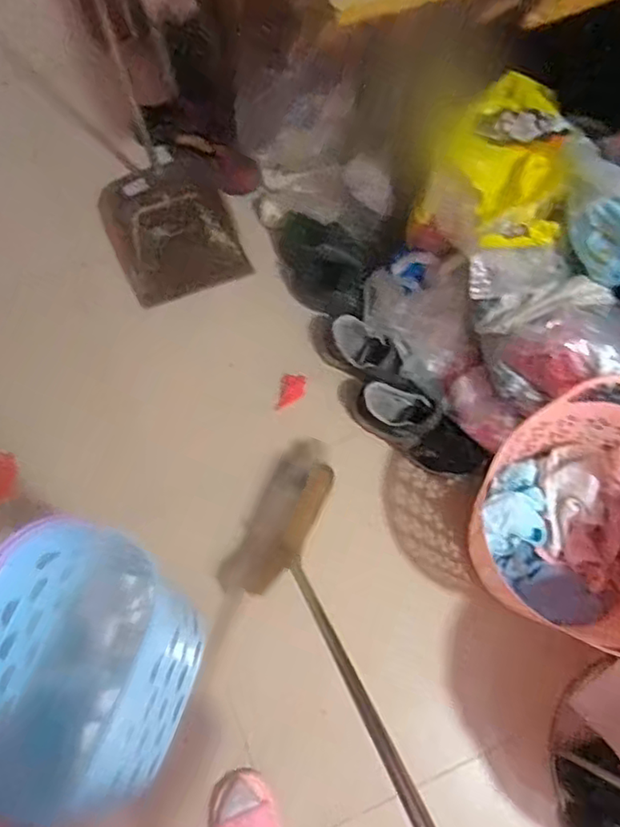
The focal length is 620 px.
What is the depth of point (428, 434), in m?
1.145
